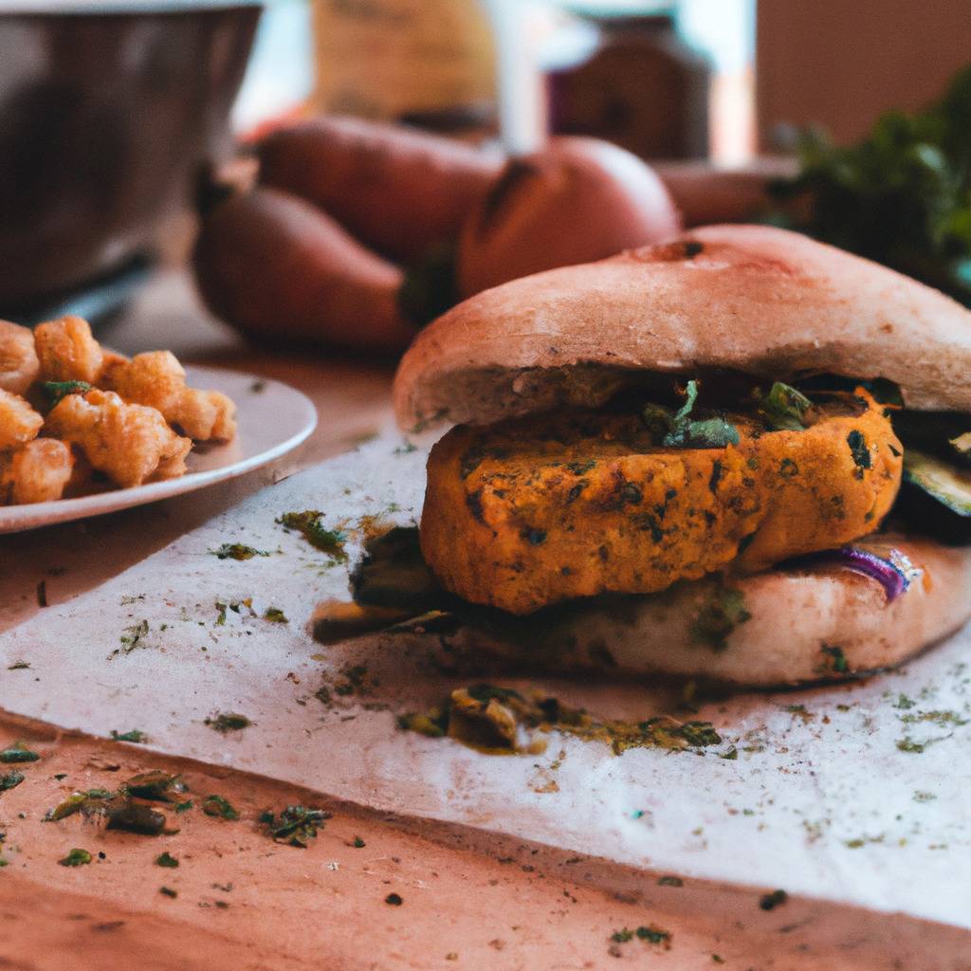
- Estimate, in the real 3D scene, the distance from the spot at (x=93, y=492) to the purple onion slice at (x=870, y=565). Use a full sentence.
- Between the spot at (x=93, y=492) and the purple onion slice at (x=870, y=565), the distance is 16.4 cm.
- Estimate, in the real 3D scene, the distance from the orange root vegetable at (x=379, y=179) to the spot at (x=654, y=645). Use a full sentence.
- Between the orange root vegetable at (x=379, y=179) and the spot at (x=654, y=645), the distance is 34.9 cm.
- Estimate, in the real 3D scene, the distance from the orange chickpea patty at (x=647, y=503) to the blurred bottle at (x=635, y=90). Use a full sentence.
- Between the orange chickpea patty at (x=647, y=503) and the blurred bottle at (x=635, y=90), the distance is 63.6 cm.
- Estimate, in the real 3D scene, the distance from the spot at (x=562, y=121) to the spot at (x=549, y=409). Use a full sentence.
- Between the spot at (x=562, y=121) and the spot at (x=549, y=409), the distance is 62.3 cm.
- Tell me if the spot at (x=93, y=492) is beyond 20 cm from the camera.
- yes
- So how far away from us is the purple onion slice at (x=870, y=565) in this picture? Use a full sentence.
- Seen from the camera, the purple onion slice at (x=870, y=565) lies at a depth of 39.3 cm.
